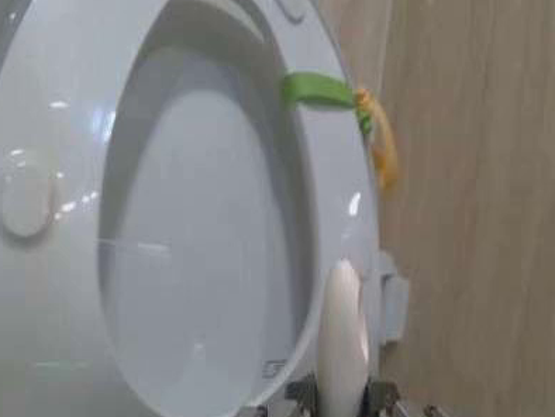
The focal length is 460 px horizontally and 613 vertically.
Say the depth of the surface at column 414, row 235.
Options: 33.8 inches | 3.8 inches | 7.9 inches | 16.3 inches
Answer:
33.8 inches
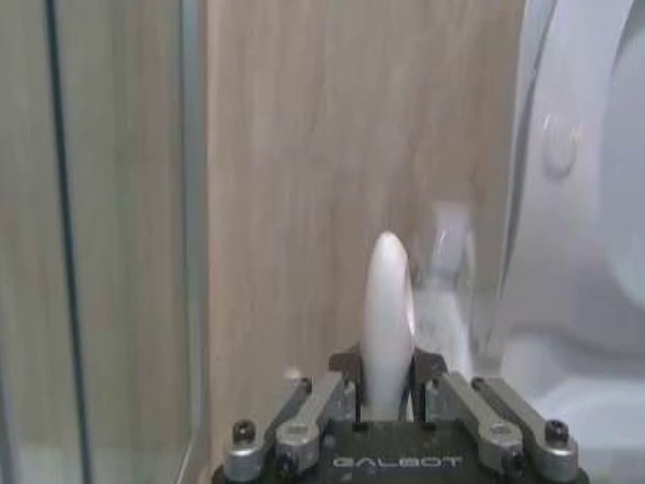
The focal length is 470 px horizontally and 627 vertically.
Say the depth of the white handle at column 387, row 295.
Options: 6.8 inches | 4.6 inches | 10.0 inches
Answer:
6.8 inches
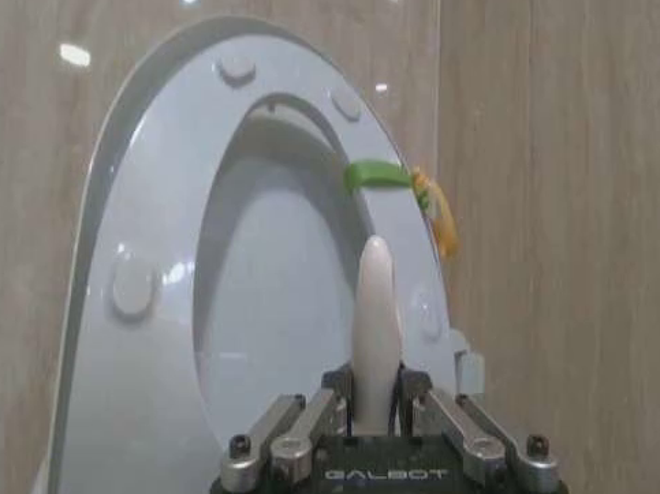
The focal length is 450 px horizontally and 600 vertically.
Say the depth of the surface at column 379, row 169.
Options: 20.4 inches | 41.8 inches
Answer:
20.4 inches
